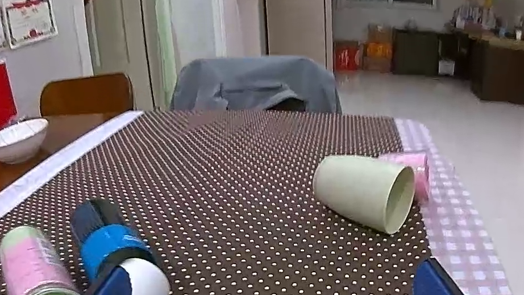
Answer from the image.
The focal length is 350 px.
[request] What is the depth value of the pink cup near (x=421, y=172)?
[reply] about 390 mm
[request] What is the depth value of the pale green cup near (x=365, y=190)?
[reply] about 358 mm
[request] Is the breadth of the pale green cup near (x=365, y=190) smaller than 40 mm?
[reply] nope
